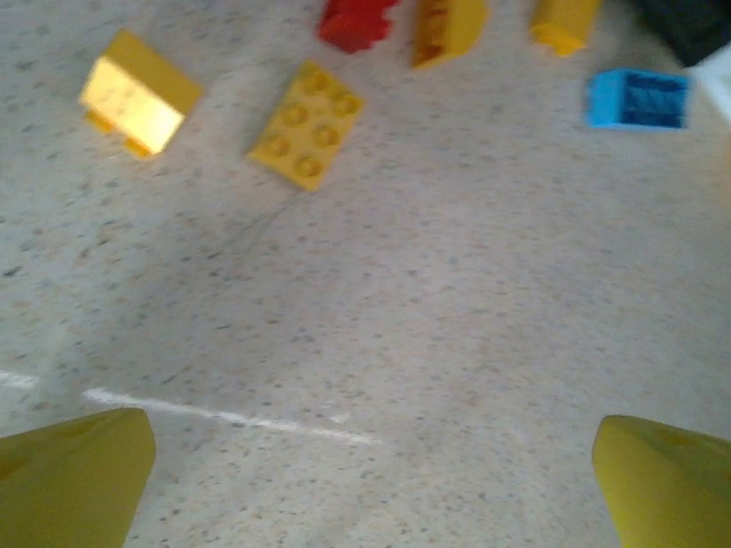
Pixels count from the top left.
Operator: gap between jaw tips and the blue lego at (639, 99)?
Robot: roughly 274 mm
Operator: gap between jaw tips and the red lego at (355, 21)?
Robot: roughly 163 mm
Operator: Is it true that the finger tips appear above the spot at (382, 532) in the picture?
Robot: yes
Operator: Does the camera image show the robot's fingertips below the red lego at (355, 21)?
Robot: yes
